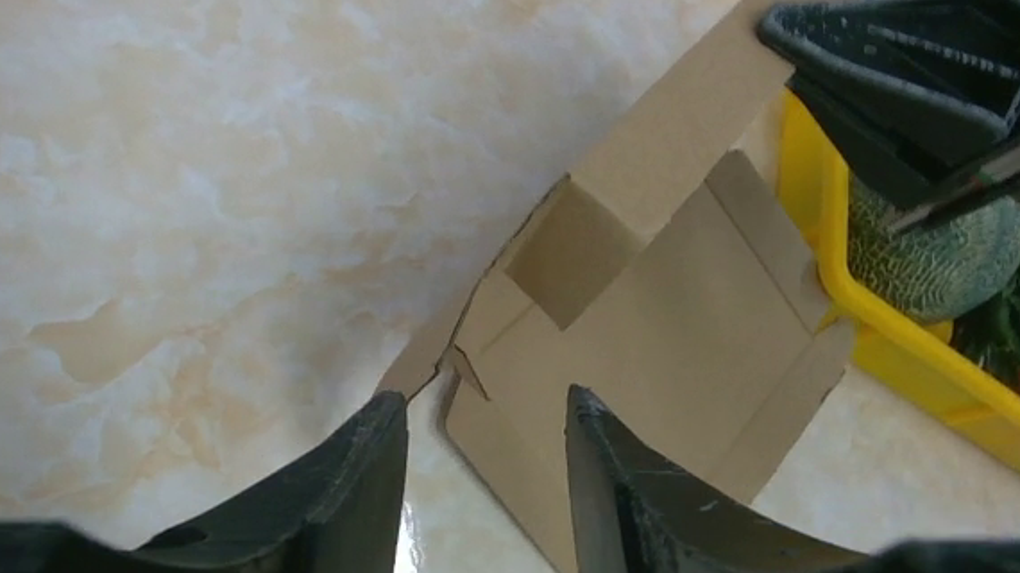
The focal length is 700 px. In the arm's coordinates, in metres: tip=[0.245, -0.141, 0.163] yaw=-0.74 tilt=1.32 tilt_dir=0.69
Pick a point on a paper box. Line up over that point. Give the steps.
Paper box: at (655, 287)
Where the gripper would land: (297, 503)
Error right in the image ~ 0.174 m
Error up in the image ~ 0.125 m
Image right, in the arm's axes = (cos(yaw), sin(yaw)) = (cos(-0.74), sin(-0.74)) = (0.738, -0.674)
Image up, in the arm's axes = (-sin(yaw), cos(yaw)) = (0.674, 0.738)
Move = error right * image right + error up * image up = 0.174 * (0.738, -0.674) + 0.125 * (0.674, 0.738) = (0.213, -0.025) m
New position = tip + move = (0.245, -0.141) + (0.213, -0.025) = (0.458, -0.166) m
Length of the move = sqrt(0.213**2 + (-0.025)**2) = 0.214 m
Lined up before the move (within 0.02 m)? 0.214 >= 0.02, so no
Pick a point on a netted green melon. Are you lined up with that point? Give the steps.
Netted green melon: at (933, 274)
Where the gripper would land: (297, 503)
Error right in the image ~ 0.331 m
Error up in the image ~ 0.144 m
Image right, in the arm's axes = (cos(yaw), sin(yaw)) = (cos(-0.74), sin(-0.74)) = (0.738, -0.674)
Image up, in the arm's axes = (-sin(yaw), cos(yaw)) = (0.674, 0.738)
Move = error right * image right + error up * image up = 0.331 * (0.738, -0.674) + 0.144 * (0.674, 0.738) = (0.341, -0.117) m
New position = tip + move = (0.245, -0.141) + (0.341, -0.117) = (0.586, -0.258) m
Length of the move = sqrt(0.341**2 + (-0.117)**2) = 0.361 m
Lined up (within 0.02 m)? 0.361 >= 0.02, so no
